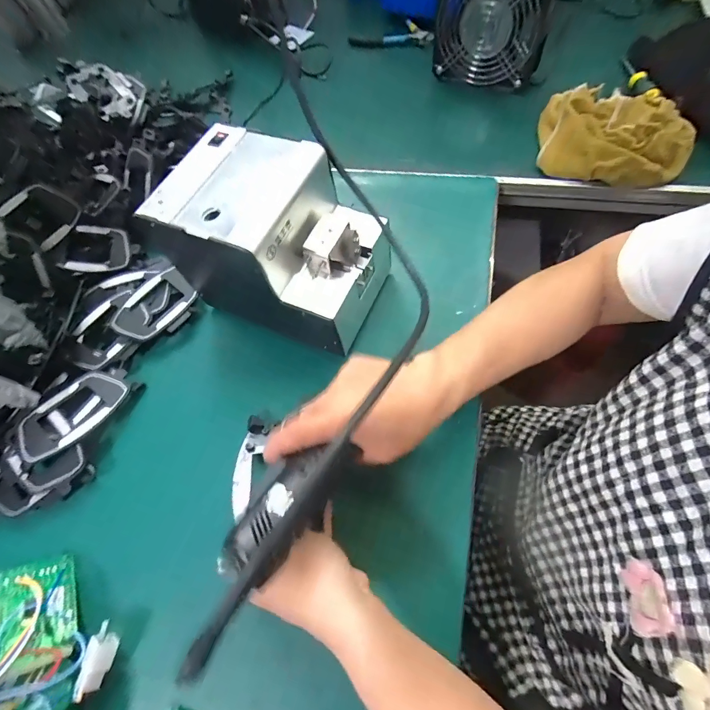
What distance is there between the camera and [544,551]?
32.6cm

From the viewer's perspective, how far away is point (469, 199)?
512 mm

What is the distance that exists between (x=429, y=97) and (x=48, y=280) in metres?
0.614

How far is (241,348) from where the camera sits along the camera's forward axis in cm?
40.1

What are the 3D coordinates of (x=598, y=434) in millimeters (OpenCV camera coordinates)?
(189, 62, 284)

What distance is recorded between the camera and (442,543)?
30.2 centimetres

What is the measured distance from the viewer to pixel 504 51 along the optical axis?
0.502 m

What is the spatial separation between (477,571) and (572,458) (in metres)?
0.214

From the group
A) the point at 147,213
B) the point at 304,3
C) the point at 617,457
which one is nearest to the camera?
the point at 617,457

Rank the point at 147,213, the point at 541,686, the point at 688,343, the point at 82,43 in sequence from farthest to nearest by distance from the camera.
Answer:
the point at 82,43
the point at 541,686
the point at 147,213
the point at 688,343

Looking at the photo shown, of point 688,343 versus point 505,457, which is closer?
point 688,343

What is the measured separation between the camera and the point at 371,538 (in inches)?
11.97

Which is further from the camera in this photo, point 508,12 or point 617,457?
point 508,12

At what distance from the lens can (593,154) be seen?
0.435m

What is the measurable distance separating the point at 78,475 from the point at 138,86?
1.738 ft

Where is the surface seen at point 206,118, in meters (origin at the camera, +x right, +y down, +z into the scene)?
(-0.251, -0.400, 0.626)

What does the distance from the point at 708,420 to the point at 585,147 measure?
1.220ft

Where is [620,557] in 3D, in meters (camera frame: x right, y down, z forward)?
(0.179, 0.136, 0.246)

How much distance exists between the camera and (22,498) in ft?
1.149

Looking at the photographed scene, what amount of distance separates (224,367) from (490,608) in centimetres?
39.4

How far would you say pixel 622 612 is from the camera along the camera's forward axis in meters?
0.237

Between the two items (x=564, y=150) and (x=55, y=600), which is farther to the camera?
(x=564, y=150)

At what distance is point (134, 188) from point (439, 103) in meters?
0.487
